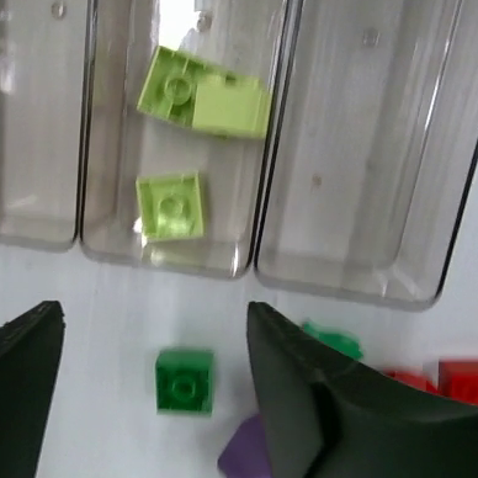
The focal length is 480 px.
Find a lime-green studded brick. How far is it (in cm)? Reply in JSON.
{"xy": [170, 197], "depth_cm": 24.8}
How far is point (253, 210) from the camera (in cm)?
26.4
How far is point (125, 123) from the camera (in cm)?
26.4
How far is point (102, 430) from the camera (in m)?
0.32
